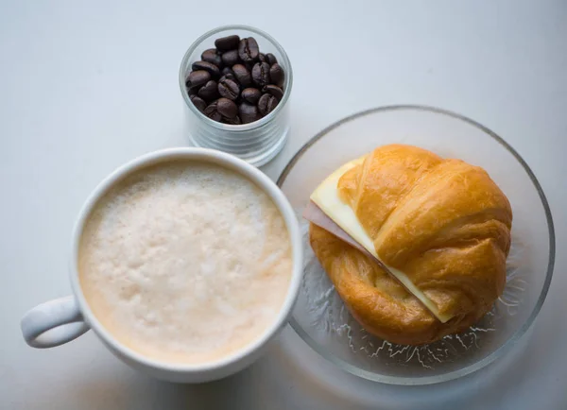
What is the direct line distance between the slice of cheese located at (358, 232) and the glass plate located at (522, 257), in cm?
9.4 centimeters
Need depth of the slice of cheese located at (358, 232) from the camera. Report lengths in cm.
55.7 centimeters
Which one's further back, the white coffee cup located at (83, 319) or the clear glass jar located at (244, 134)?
The clear glass jar
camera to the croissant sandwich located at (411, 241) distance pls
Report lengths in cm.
54.2 centimeters
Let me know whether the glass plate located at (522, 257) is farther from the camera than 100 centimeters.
No
